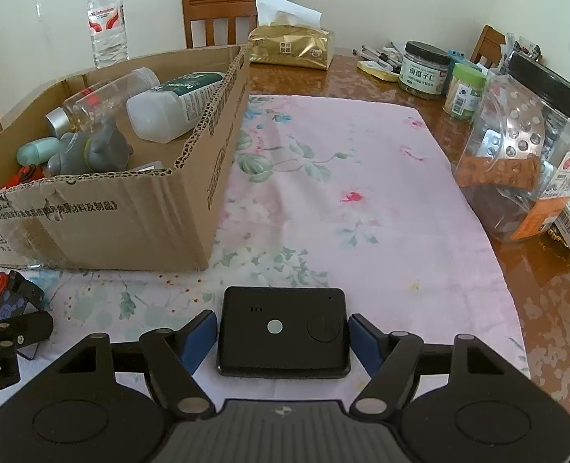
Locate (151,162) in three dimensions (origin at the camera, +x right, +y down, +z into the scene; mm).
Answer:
(-100, -53, 207)

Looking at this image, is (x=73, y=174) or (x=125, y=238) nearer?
(x=125, y=238)

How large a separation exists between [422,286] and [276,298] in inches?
3.80

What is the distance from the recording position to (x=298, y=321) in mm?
135

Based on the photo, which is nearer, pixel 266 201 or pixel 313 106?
pixel 266 201

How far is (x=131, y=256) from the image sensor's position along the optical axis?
6.14 inches

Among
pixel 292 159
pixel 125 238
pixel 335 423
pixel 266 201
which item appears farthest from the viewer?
pixel 292 159

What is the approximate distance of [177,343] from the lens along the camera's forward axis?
0.095m

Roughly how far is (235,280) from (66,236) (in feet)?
0.350

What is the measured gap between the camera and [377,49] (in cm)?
109.4

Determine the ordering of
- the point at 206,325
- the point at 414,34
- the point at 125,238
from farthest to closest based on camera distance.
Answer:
1. the point at 414,34
2. the point at 125,238
3. the point at 206,325

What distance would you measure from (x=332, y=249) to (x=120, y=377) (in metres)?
0.147

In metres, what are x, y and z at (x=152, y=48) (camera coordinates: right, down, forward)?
(-0.562, -0.798, 1.028)

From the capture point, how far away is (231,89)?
0.690 ft

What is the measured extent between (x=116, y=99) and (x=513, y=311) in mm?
386

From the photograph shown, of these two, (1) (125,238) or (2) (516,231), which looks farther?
(2) (516,231)

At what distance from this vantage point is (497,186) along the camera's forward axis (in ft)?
0.665

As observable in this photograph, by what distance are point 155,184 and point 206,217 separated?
4.8 centimetres

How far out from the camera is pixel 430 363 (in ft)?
0.264

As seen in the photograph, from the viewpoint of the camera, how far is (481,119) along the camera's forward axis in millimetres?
216

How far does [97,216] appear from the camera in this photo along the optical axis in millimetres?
131

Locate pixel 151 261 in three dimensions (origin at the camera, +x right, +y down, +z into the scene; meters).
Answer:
(-0.077, 0.017, 0.161)
